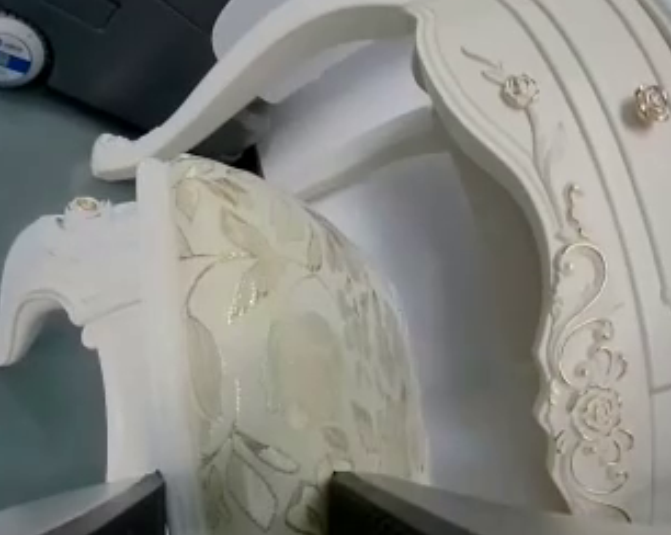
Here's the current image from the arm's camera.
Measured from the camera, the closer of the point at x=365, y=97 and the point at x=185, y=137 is the point at x=185, y=137.
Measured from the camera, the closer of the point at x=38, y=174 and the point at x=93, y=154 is the point at x=38, y=174.
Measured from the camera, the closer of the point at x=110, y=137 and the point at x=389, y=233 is the point at x=110, y=137.
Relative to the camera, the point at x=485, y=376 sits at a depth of 57.8 cm.
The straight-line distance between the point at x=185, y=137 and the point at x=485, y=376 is 63.8 cm.
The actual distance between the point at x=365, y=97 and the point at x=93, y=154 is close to 56.6 cm.
